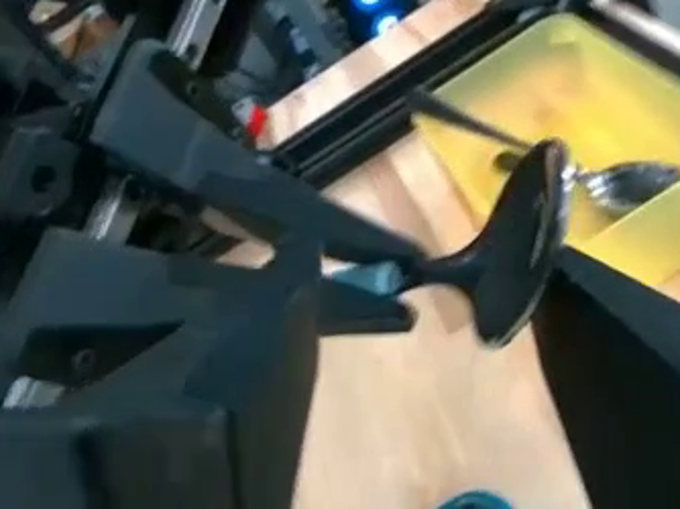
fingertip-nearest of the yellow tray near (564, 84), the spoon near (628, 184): The spoon
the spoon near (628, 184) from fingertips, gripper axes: Right by 5.2 inches, down by 3.5 inches and forward by 9.9 inches
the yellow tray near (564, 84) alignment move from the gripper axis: Right by 4.9 inches and down by 2.4 inches
